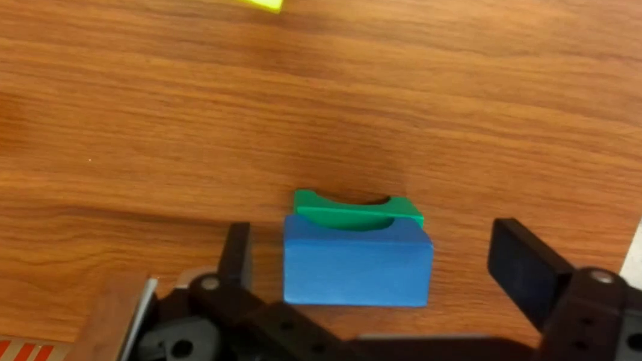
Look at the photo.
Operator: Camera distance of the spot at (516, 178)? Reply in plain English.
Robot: Around 0.252 metres.
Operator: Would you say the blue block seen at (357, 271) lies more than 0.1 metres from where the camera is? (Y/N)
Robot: Y
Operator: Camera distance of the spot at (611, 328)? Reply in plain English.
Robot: It's 0.091 metres away.
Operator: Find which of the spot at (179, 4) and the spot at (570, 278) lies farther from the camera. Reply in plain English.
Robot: The spot at (179, 4) lies farther out.
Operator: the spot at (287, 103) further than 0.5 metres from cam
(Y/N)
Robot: N
